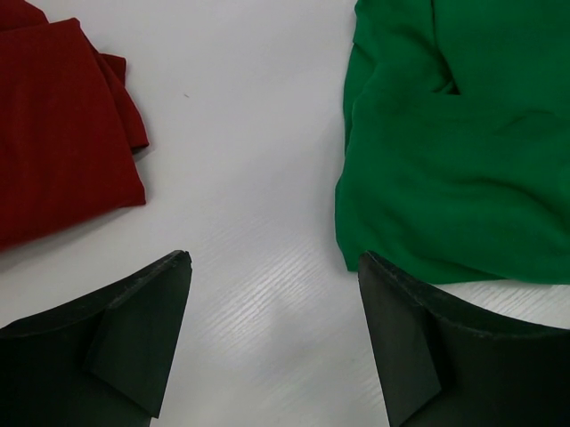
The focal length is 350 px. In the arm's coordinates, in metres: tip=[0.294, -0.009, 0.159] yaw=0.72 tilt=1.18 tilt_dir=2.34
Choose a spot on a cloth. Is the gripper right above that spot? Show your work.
Cloth: pixel (72, 126)
Going straight down, the gripper lands at: (302, 287)
Error right in the picture ≈ -0.190 m
Error up in the picture ≈ 0.134 m
Picture right, in the arm's axes = (cos(yaw), sin(yaw)) = (cos(0.72), sin(0.72)) = (0.752, 0.659)
Picture up, in the arm's axes = (-sin(yaw), cos(yaw)) = (-0.659, 0.752)
Move = error right · picture right + error up · picture up = -0.190 · (0.752, 0.659) + 0.134 · (-0.659, 0.752) = (-0.231, -0.024) m
Goal = tip + move = (0.294, -0.009) + (-0.231, -0.024) = (0.063, -0.033) m
Distance to move = √((-0.231)² + (-0.024)²) = 0.232 m
Lined up (within 0.02 m)? 0.232 ≥ 0.02, so no
